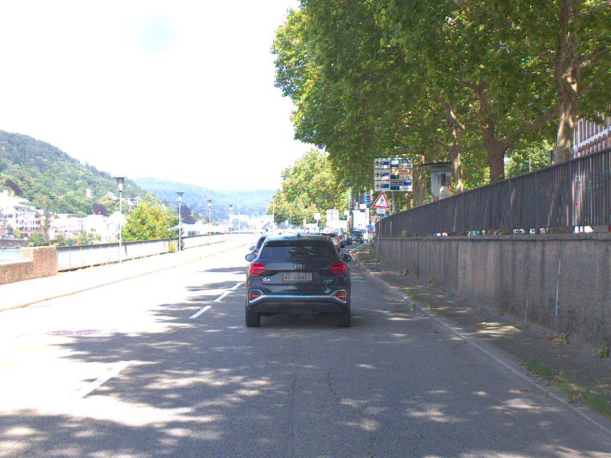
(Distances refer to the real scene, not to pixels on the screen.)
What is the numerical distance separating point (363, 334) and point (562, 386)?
576 centimetres

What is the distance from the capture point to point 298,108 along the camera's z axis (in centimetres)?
4644

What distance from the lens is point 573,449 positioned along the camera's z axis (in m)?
6.60

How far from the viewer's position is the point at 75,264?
128ft

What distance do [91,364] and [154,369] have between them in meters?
0.98

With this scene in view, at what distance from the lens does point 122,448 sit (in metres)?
6.63

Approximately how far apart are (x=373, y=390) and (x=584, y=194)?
4954 millimetres

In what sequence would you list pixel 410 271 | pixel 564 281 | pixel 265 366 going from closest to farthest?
pixel 265 366, pixel 564 281, pixel 410 271

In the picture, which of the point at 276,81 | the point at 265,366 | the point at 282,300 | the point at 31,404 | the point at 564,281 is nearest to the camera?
the point at 31,404

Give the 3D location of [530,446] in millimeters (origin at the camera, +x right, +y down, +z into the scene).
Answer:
(1668, 1543, 6773)

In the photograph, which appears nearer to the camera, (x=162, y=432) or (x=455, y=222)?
(x=162, y=432)

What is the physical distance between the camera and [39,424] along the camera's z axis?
292 inches

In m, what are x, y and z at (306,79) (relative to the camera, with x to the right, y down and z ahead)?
(0.06, -7.23, 46.67)

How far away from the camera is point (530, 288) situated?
48.7 feet

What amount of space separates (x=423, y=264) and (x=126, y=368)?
62.3 ft

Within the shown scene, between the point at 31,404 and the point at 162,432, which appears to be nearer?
the point at 162,432

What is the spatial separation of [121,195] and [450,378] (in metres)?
38.7

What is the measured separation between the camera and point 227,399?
28.1 ft

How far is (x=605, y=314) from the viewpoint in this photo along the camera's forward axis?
10964 millimetres

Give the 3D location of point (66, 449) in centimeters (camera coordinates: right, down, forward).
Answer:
(-171, 151, 661)

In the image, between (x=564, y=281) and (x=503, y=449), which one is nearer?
(x=503, y=449)

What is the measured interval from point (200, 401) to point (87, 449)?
2.11 m

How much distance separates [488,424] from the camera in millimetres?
7564
